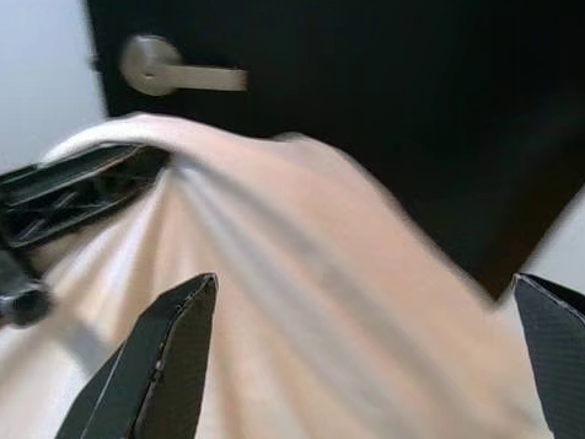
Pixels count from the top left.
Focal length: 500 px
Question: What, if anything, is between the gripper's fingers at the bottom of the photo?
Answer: Nothing gripped; pale cloth is behind them

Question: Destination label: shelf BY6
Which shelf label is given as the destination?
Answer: BY6

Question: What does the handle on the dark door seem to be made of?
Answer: Metal

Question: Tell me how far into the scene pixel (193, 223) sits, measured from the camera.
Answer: about 20.0 centimeters

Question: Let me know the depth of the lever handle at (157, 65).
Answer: about 60.3 centimeters

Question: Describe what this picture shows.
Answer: A pale peach cloth with grey stripes is draped over a black object in front of a dark door with a silver handle, with dark gripper fingers at the edges of the view.

